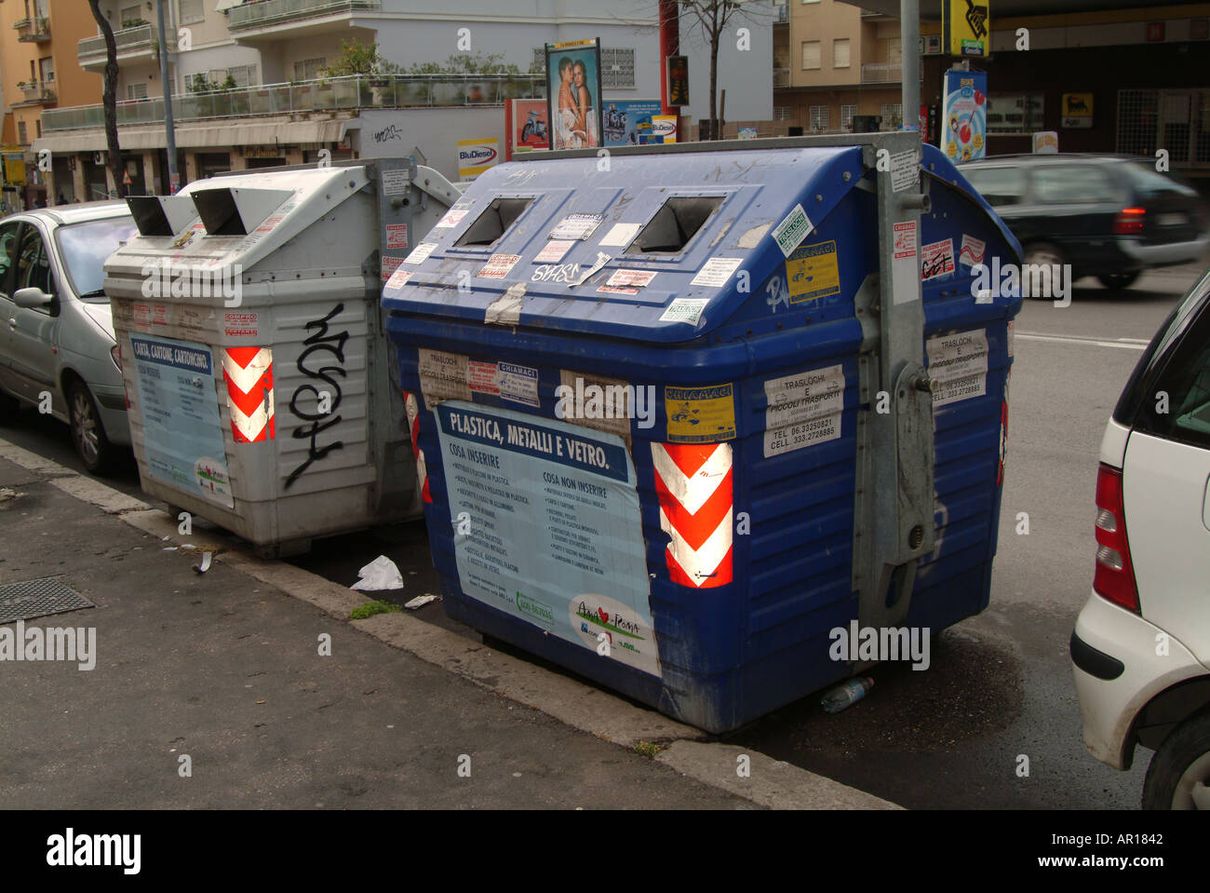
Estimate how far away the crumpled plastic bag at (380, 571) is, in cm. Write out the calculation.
Endpoints: (350, 587), (403, 583)
Physical size ≈ 27.0 cm
Apparent size = sqrt((403 - 350)^2 + (587 - 583)^2) = 53 px
Focal length ≈ 1220 px
Distance = focal length * physical size / apparent size = 1220 * 27.0 / 53 = 621.5 cm
